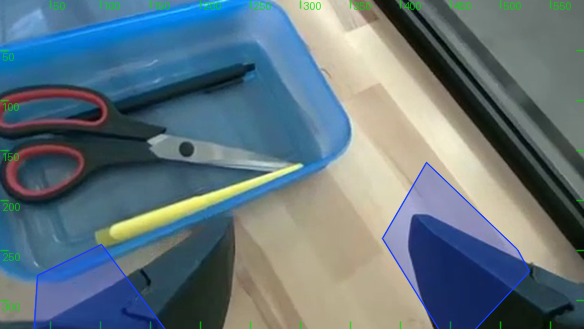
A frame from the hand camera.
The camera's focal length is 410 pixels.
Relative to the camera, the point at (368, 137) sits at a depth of 0.321 metres.
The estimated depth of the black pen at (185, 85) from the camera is 0.293 metres.
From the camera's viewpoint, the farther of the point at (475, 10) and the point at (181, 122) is the point at (475, 10).
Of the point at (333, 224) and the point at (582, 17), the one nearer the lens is the point at (333, 224).
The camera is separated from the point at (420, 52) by 0.366 metres.
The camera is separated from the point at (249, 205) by 0.279 metres.
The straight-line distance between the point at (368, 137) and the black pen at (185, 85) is 0.142 metres.
